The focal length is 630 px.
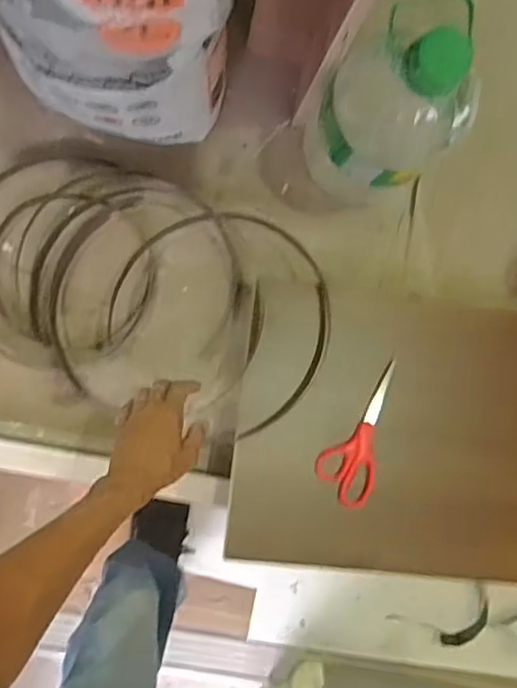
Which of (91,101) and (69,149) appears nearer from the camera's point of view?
(91,101)

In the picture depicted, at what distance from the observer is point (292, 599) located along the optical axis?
48.07 inches

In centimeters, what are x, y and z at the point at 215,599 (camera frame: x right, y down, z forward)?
(-8.2, 48.1, 120.5)

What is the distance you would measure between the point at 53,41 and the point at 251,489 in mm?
523

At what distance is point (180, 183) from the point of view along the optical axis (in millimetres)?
824

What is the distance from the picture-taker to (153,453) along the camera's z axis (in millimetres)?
590

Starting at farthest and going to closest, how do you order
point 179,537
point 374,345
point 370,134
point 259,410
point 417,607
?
point 417,607
point 179,537
point 374,345
point 259,410
point 370,134

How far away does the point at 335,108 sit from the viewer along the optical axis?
2.123 ft

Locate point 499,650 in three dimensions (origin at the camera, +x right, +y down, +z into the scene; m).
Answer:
(0.461, 0.586, 1.244)

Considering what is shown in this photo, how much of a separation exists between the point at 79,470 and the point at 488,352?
1.888 ft

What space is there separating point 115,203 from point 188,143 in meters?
0.124

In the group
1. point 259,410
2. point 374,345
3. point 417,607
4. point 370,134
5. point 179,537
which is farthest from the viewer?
point 417,607

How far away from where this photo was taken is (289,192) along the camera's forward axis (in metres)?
0.831

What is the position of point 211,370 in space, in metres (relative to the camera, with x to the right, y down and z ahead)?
(-0.061, 0.034, 0.817)

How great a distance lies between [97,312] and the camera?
803 millimetres

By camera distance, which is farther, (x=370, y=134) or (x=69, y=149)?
(x=69, y=149)

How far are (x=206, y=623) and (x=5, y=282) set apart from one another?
0.762 meters

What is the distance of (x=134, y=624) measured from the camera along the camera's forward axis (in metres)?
0.721

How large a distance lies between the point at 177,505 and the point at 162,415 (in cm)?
57.0

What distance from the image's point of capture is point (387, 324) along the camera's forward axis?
0.862m

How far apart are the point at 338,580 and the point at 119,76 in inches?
39.32

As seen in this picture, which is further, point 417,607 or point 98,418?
point 417,607

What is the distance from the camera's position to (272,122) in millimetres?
820
